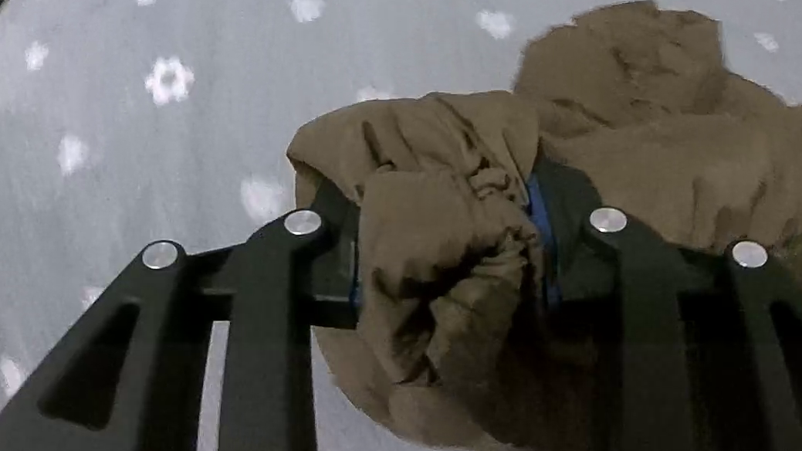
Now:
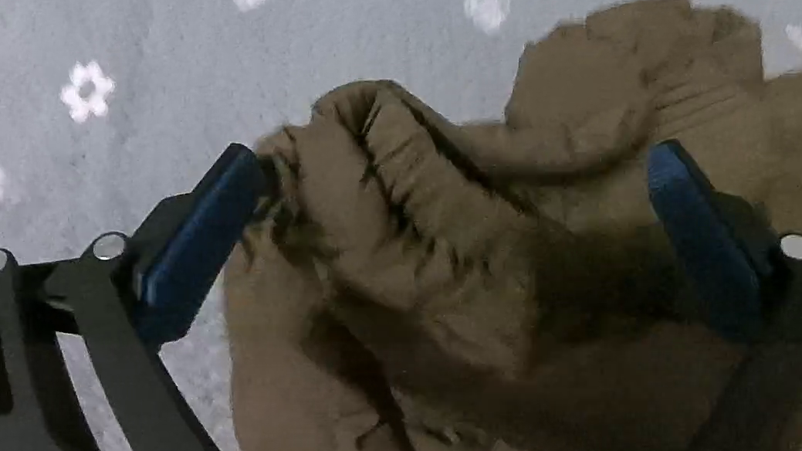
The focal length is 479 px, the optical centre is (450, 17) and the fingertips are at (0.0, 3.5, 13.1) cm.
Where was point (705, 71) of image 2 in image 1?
[672, 56]
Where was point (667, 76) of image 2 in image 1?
[639, 59]
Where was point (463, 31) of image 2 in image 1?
[478, 37]
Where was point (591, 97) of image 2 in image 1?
[578, 76]
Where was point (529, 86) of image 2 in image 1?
[529, 70]
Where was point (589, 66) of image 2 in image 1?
[575, 54]
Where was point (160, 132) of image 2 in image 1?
[234, 111]
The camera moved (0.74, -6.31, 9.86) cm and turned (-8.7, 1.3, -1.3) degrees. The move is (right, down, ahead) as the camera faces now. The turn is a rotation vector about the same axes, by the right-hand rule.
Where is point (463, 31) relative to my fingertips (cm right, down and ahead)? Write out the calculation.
Same point in image 1: (478, 37)
Lens distortion: small
With the camera's turn undone = (478, 37) rotated by (8.7, -1.3, 1.3) degrees = (468, -35)
Shift in y = -35 − 31 = -66 px
Pixels from centre = -35 − 17 = -52 px
Depth = (focal length × move down − pixels from centre × move ahead) ÷ shift = (479 × (-6.31) − (-52) × 9.86) ÷ (-66) = (-3022.49 − (-512.72)) ÷ (-66) = -2509.77 ÷ (-66) = 38.0 cm
Right of the camera = (x − centre x) × depth ÷ focal length = (463 − 450) × 38.0 ÷ 479 = 1.0 cm
Down from the camera = (y − centre y) × depth ÷ focal length = (31 − 17) × 38.0 ÷ 479 = 1.1 cm
From the fingertips = (right, down, depth) − fingertips = (1.0, 1.1, 38.0) − (0.0, 3.5, 13.1) = (1.0, -2.4, 24.9) cm
Between the fingers? no
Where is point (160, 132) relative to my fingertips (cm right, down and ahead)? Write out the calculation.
Same point in image 1: (234, 111)
Lens distortion: too large to triangulate
Estimated depth ≈ 28.4 cm
Right of the camera ≈ -20.4 cm
Down from the camera ≈ 8.1 cm
From the fingertips = (right, down, depth) − fingertips = (-20.4, 8.1, 28.4) − (0.0, 3.5, 13.1) = (-20.4, 4.6, 15.3) cm
Between the fingers? no
